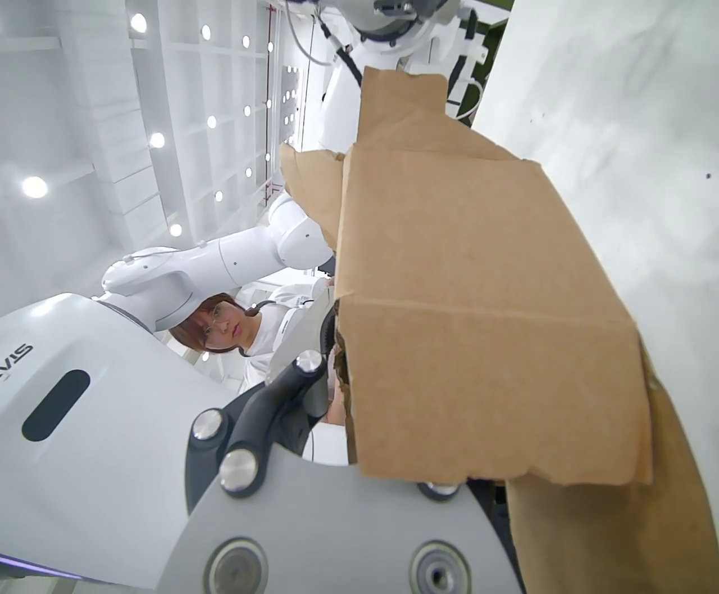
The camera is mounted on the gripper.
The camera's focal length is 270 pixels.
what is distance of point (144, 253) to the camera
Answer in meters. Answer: 0.437m.
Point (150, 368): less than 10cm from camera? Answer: No.
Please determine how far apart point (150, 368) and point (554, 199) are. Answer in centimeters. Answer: 38.5cm.
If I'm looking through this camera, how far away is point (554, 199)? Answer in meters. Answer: 0.087m.
